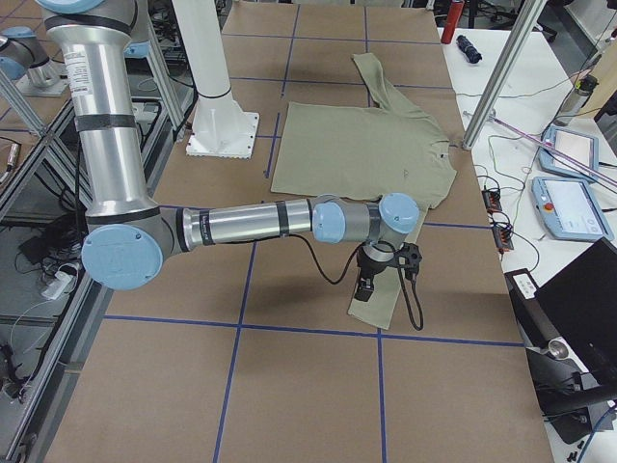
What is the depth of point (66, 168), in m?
1.663
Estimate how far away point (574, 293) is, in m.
0.883
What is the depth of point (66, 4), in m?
0.489
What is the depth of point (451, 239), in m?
1.194
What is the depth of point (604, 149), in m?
1.594
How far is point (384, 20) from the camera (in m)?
2.064
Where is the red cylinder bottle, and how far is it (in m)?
(453, 15), 1.979 m
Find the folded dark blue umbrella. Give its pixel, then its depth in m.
(472, 54), 1.970 m
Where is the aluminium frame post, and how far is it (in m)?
(468, 137), 1.381 m
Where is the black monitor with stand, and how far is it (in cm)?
(568, 327), 92.6 cm
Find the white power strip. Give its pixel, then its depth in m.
(53, 290), 1.841 m
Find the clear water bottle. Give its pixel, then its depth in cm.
(581, 91), 155.1 cm
